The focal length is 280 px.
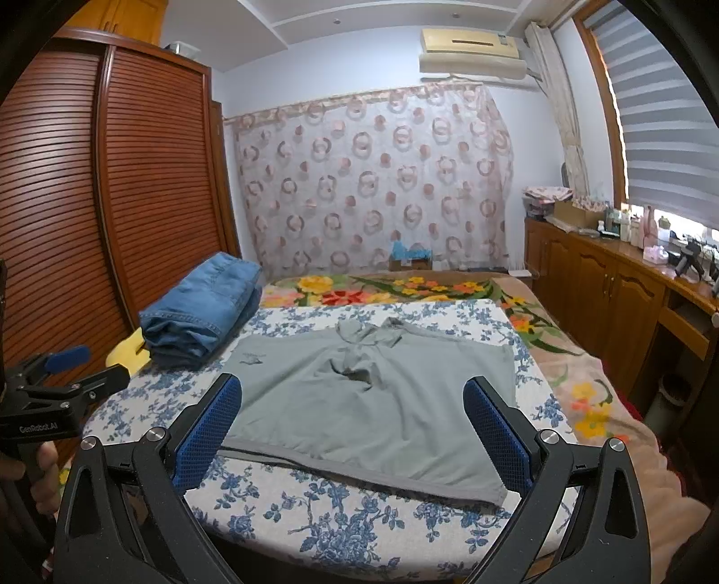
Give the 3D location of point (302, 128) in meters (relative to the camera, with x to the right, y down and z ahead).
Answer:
(-0.406, -1.384, 1.929)

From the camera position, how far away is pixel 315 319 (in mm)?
546

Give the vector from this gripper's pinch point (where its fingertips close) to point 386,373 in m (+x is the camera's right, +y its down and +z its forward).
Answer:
(0.044, 0.065, 0.232)

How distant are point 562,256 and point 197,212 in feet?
6.96

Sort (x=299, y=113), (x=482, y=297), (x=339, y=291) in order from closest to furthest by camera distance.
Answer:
(x=482, y=297)
(x=339, y=291)
(x=299, y=113)

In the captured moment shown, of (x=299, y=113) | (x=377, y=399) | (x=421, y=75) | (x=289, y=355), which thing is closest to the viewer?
(x=377, y=399)

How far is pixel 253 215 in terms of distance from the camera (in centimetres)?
227.5

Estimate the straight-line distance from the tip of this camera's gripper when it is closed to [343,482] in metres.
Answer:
0.16

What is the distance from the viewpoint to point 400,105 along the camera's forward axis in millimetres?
1746

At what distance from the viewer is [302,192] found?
2.14 metres

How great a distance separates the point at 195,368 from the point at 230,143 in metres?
2.38

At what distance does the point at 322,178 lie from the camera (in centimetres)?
207.6

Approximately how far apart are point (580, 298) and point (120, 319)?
2220mm

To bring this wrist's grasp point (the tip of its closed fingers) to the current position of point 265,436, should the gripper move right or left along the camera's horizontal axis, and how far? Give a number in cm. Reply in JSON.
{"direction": "left", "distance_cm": 10.0}

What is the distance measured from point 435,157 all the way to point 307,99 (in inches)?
45.60

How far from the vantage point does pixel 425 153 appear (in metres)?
1.87

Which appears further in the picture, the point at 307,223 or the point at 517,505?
the point at 307,223

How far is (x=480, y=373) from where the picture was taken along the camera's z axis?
33.0 cm

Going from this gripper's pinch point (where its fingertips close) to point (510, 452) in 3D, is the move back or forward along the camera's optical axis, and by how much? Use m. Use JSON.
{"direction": "back", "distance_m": 0.064}

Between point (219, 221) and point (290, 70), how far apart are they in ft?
5.29

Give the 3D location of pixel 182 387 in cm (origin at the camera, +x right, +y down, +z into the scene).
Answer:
(-27.0, 14.3, 36.3)

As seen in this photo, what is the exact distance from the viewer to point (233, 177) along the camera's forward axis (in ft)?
7.03

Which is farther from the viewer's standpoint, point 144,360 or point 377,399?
point 144,360

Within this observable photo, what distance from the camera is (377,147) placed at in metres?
1.92

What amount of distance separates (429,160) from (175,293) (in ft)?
6.54

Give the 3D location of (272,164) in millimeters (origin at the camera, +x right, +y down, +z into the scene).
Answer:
(-674, -1125, 2077)
